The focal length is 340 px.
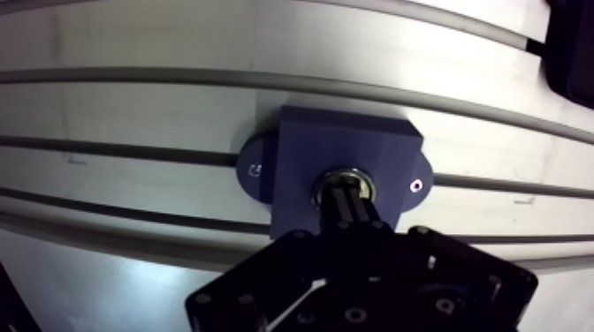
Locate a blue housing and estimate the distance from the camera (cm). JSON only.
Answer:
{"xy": [345, 146], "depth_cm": 16.8}

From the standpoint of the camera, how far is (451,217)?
0.718 ft

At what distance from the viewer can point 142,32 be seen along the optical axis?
16.3 cm

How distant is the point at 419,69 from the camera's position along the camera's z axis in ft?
0.56

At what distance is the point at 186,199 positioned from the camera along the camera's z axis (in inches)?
8.47

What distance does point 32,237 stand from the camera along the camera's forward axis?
223 mm

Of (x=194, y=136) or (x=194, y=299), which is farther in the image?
(x=194, y=136)

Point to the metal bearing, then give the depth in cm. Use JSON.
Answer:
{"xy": [370, 183], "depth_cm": 17.3}

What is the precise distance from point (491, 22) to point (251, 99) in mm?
146

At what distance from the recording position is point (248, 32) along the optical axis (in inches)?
6.46

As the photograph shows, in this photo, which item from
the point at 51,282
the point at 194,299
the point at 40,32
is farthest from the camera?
the point at 51,282

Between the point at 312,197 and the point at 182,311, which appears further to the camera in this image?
the point at 182,311

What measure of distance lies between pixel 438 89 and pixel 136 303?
277 millimetres

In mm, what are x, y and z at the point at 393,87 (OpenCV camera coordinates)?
(62, -46, 182)

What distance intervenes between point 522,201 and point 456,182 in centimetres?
6.8

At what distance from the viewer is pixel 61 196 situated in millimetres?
218

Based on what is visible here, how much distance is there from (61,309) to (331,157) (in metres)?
0.31

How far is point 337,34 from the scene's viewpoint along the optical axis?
16.4 cm

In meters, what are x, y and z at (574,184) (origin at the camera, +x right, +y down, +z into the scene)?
(0.239, 0.013, 0.204)
